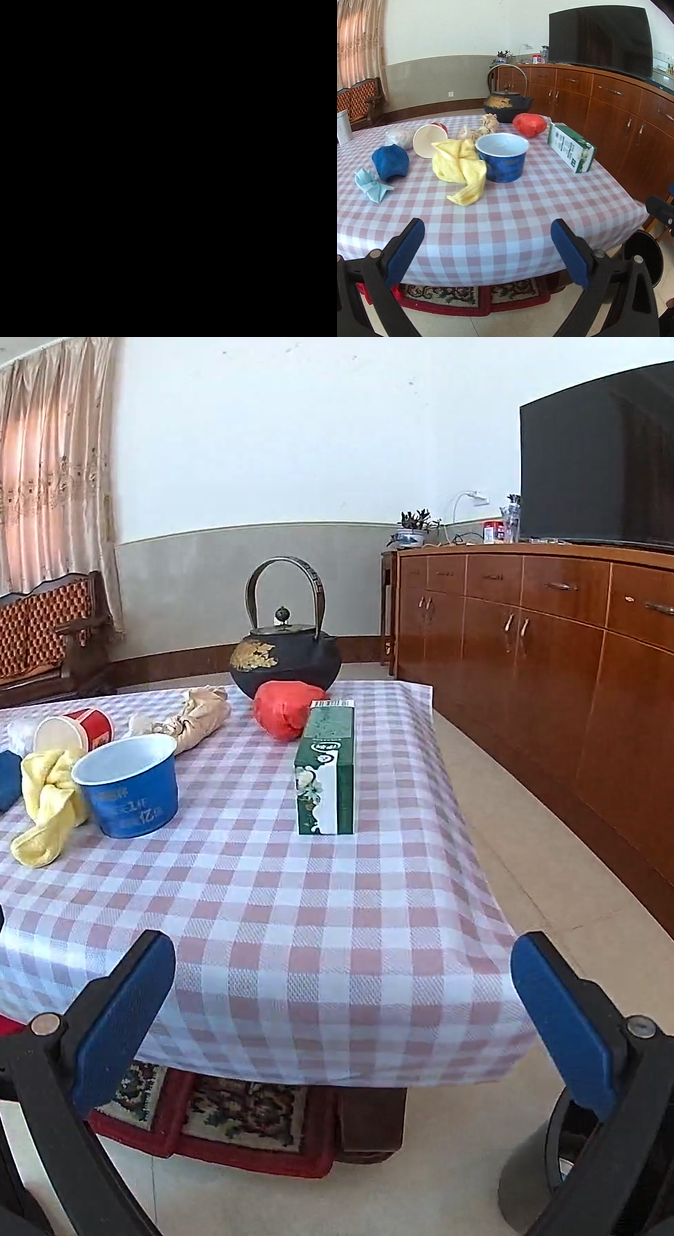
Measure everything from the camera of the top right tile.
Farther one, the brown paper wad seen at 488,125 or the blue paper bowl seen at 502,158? the brown paper wad
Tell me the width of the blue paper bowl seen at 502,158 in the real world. around 7.0 centimeters
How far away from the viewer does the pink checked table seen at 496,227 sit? around 17.3 centimeters
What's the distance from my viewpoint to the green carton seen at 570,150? around 26.3 centimeters
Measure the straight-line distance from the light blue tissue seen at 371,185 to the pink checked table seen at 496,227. around 18.5 centimeters
